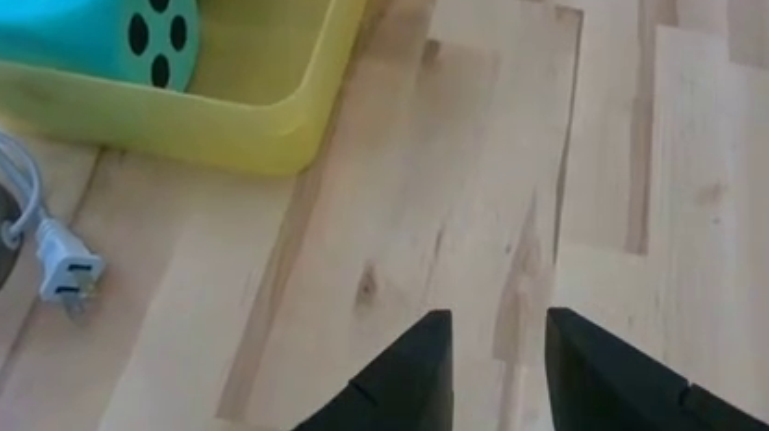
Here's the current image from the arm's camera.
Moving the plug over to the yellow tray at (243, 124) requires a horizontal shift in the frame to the right.
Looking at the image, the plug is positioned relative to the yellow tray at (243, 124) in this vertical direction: down.
